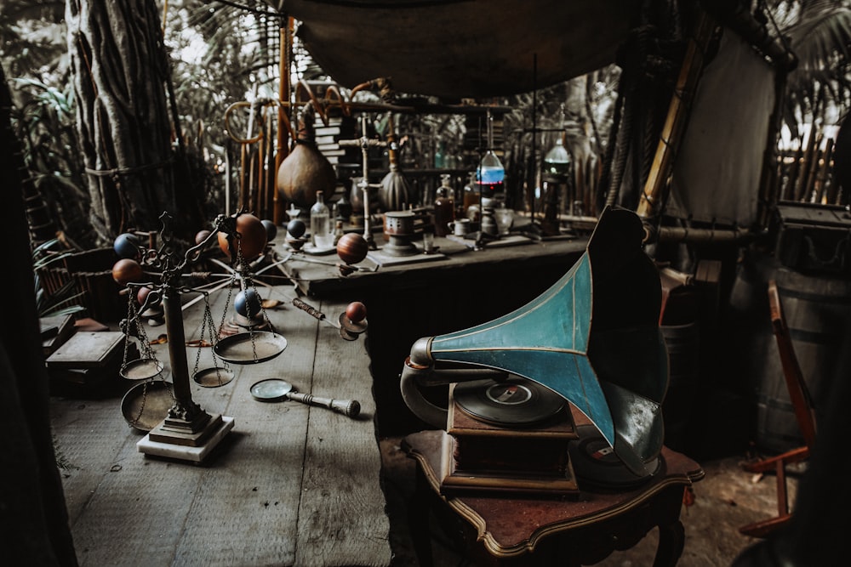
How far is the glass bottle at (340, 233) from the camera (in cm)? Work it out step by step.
Endpoints: (339, 219), (337, 244)
Real size ≈ 17.6 cm
Apparent size = √((339 - 337)² + (244 - 219)²) = 25 px
Focal length ≈ 500 px
Depth = focal length × real size / apparent size = 500 × 17.6 / 25 = 352.0 cm
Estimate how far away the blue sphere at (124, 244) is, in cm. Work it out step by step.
Endpoints: (126, 233), (126, 258)
Real size ≈ 7.9 cm
Apparent size = 258 - 233 = 25 px
Depth = focal length × real size / apparent size = 500 × 7.9 / 25 = 158.0 cm
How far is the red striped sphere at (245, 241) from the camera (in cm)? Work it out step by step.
Endpoints: (224, 254), (262, 223)
Real size ≈ 14.8 cm
Apparent size = √((262 - 224)² + (254 - 223)²) = 49 px
Depth = focal length × real size / apparent size = 500 × 14.8 / 49 = 151.0 cm
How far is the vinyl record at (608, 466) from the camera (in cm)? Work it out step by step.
Endpoints: (570, 443), (655, 475)
Real size ≈ 30.0 cm
Apparent size = √((655 - 570)² + (475 - 443)²) = 91 px
Depth = focal length × real size / apparent size = 500 × 30.0 / 91 = 164.8 cm
